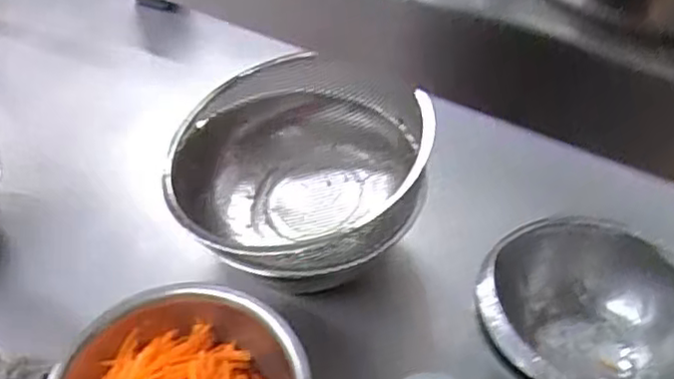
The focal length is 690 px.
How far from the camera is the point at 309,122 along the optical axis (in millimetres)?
663

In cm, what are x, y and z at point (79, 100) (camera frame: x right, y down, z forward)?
(-34.5, -11.9, 92.0)

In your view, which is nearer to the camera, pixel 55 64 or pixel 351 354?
pixel 351 354

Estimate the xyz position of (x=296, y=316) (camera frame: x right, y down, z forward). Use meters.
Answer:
(-0.036, 0.112, 0.610)

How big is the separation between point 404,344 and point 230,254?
0.196 m

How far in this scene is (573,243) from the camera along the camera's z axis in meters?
0.562

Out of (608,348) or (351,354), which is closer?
(608,348)

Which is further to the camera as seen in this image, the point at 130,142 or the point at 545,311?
the point at 130,142

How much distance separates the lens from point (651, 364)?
51.8 centimetres

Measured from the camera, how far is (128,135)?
0.961 m

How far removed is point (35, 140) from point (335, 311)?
616 millimetres

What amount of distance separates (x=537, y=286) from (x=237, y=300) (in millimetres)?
248

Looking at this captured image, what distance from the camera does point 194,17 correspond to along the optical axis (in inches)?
32.78

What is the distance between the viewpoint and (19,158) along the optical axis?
102.7cm

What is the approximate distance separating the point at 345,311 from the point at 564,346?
0.186 metres

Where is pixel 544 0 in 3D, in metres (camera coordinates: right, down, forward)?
(0.060, -0.055, 0.197)

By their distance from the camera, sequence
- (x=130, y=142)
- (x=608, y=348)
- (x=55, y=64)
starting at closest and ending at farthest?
1. (x=608, y=348)
2. (x=55, y=64)
3. (x=130, y=142)

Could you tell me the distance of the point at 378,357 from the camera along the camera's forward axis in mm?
616

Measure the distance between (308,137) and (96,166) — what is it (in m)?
0.482

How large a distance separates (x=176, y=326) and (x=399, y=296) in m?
0.192

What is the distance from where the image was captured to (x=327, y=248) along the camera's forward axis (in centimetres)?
51.6

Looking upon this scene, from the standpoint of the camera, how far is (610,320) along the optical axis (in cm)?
57.1

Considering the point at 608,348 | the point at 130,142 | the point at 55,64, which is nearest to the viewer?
the point at 608,348
